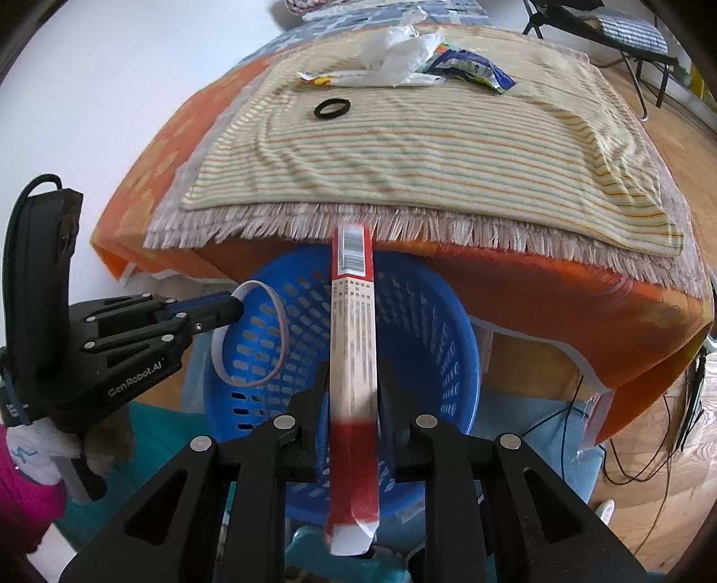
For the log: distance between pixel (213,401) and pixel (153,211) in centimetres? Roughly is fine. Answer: 30 centimeters
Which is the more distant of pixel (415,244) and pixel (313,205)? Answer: pixel (313,205)
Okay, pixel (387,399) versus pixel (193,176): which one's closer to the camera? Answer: pixel (387,399)
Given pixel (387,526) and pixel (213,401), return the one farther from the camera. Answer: pixel (387,526)
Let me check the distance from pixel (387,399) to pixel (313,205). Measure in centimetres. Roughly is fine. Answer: 16 centimeters
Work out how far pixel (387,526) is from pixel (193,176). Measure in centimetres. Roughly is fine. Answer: 58 centimeters
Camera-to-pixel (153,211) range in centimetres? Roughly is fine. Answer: 32 centimeters
